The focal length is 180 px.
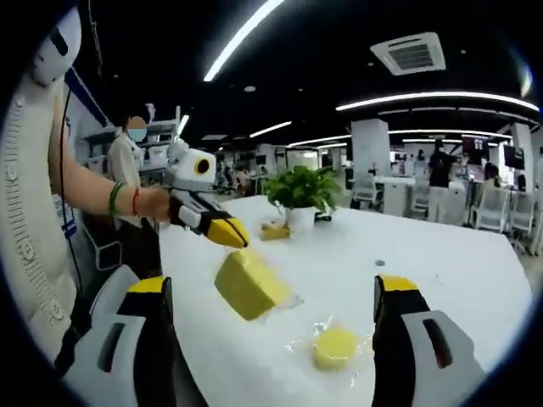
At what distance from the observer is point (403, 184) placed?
2449mm

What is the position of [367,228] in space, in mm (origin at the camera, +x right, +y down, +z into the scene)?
(485, 142, 816)

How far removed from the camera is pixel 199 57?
71.39 inches

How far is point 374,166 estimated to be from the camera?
15.058 ft

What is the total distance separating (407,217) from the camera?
8.279 ft

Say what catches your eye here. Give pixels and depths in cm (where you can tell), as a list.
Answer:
- large yellow silicone block (247,285): 20.2 cm
- white worktop (441,271)
- potted plant (304,192): 77.5 cm

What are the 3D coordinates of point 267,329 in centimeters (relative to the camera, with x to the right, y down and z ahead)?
(-1.0, 27.5, 31.1)

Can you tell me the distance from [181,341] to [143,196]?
0.308 meters

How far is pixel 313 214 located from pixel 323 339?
66.6 cm

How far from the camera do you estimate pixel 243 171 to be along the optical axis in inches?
222.43

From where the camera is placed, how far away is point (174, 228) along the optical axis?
1.043 meters

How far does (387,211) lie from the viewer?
2.721m

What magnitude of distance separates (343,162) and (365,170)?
0.748m

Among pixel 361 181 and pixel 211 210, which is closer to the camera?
pixel 211 210

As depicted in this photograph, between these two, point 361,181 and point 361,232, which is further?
point 361,181

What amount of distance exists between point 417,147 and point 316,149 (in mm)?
3555

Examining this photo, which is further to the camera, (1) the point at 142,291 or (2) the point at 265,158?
(2) the point at 265,158

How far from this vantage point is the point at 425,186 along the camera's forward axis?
2.139 metres
